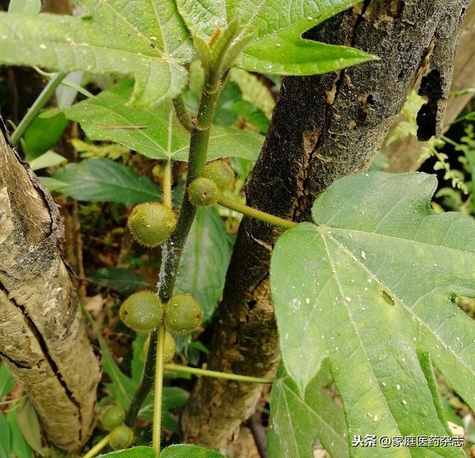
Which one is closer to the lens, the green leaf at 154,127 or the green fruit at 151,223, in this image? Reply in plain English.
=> Depth-wise, of the green leaf at 154,127 and the green fruit at 151,223, the nearer is the green fruit.
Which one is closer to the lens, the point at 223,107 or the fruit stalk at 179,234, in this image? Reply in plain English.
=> Depth-wise, of the point at 223,107 and the fruit stalk at 179,234, the nearer is the fruit stalk at 179,234.
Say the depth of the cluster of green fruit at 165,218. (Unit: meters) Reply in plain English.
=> The cluster of green fruit at 165,218 is at a depth of 0.213 m.
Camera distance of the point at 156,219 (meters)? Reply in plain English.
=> Looking through the camera, the point at 156,219 is about 0.211 m away.
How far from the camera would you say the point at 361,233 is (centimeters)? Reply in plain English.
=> The point at 361,233 has a depth from the camera of 21.8 cm.
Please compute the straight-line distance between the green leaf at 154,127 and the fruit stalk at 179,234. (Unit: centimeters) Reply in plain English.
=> The green leaf at 154,127 and the fruit stalk at 179,234 are 6.7 cm apart.
